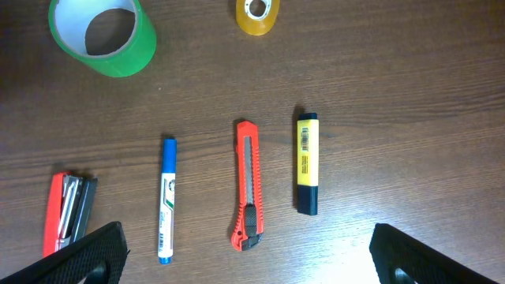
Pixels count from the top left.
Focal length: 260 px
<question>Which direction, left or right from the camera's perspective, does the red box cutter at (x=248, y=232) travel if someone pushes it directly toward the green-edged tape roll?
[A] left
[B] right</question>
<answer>[A]</answer>
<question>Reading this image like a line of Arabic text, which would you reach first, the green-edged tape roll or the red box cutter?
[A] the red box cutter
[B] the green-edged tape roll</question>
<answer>[A]</answer>
